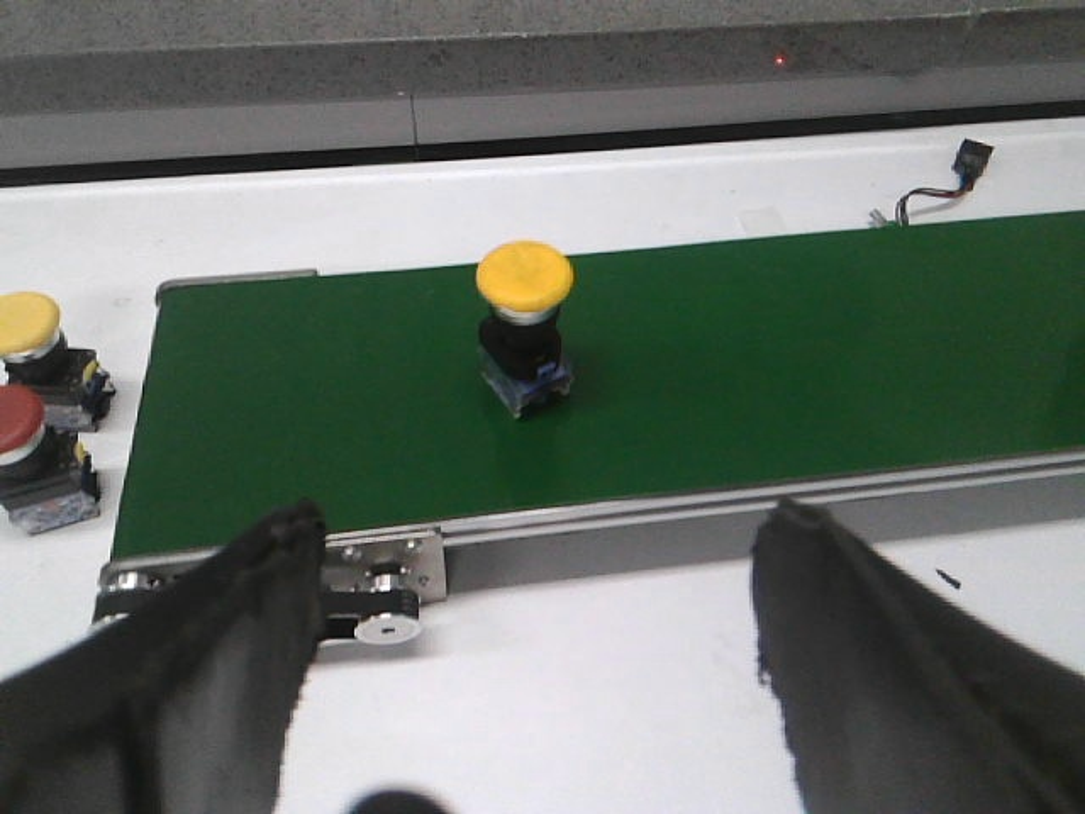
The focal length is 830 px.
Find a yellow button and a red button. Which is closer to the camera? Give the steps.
Yellow button: at (526, 275), depth ≈ 31.9 cm
Red button: at (21, 406), depth ≈ 36.5 cm
Comparison: 31.9 < 36.5
Closer: yellow button
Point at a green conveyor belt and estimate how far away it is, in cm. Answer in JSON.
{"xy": [740, 363], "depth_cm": 39.3}
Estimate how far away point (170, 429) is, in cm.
36.4
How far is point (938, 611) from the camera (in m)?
0.085
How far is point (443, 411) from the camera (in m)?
0.373
